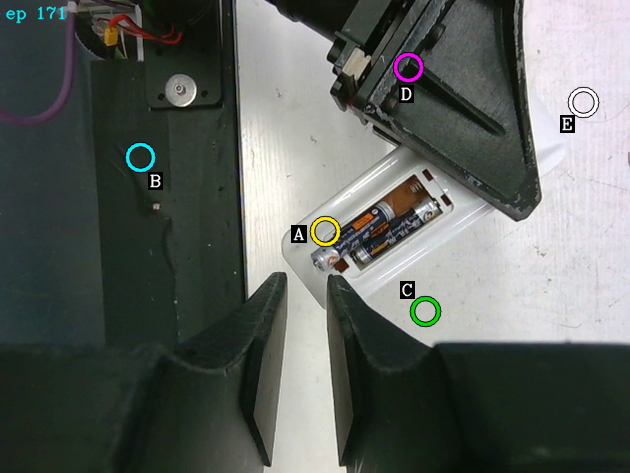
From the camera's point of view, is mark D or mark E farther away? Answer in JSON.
{"answer": "mark E"}
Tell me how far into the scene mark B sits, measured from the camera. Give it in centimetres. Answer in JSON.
{"answer_cm": 35.4}
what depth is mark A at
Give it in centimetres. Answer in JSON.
{"answer_cm": 18.3}
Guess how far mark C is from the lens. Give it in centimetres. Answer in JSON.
{"answer_cm": 35.0}
